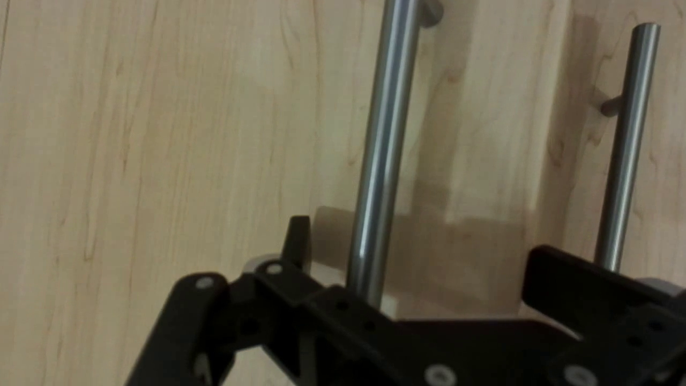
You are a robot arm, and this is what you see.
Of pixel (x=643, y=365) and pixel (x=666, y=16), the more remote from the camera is pixel (x=666, y=16).
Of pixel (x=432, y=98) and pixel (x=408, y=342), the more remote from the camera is pixel (x=432, y=98).
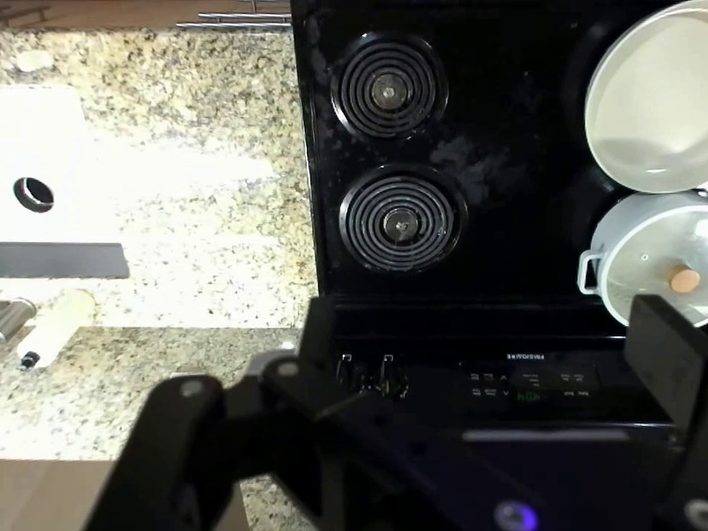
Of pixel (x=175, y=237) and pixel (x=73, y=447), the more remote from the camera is pixel (x=175, y=237).
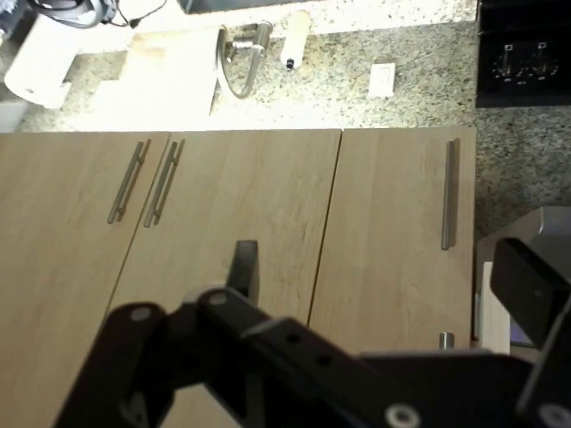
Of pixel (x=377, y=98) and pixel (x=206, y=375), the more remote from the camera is pixel (x=377, y=98).
